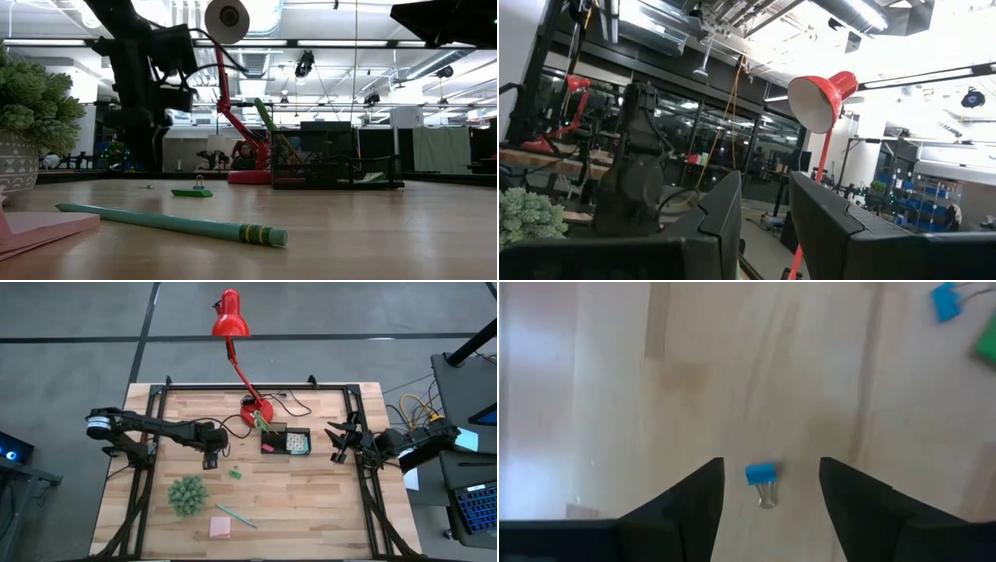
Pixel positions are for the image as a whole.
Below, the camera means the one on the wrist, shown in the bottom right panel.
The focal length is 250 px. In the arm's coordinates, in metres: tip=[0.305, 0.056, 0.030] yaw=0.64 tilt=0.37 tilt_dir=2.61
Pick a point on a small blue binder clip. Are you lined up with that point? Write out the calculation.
Small blue binder clip: pixel (762, 474)
Spot straight below the gripper: (775, 459)
Offset right in the picture ≈ -0.007 m
Offset up in the picture ≈ -0.007 m
Picture right, in the arm's axes = (cos(yaw), sin(yaw)) = (cos(0.64), sin(0.64)) = (0.802, 0.597)
Picture up, in the arm's axes = (-sin(yaw), cos(yaw)) = (-0.597, 0.802)
Move = offset right · picture right + offset up · picture up = -0.007 · (0.802, 0.597) + (-0.007) · (-0.597, 0.802) = (-0.001, -0.010) m
New position = tip + move = (0.305, 0.056) + (-0.001, -0.010) = (0.304, 0.046) m
Length of the move = √((-0.001)² + (-0.010)²) = 0.010 m
Lined up (within 0.02 m)? 0.010 < 0.02, so yes
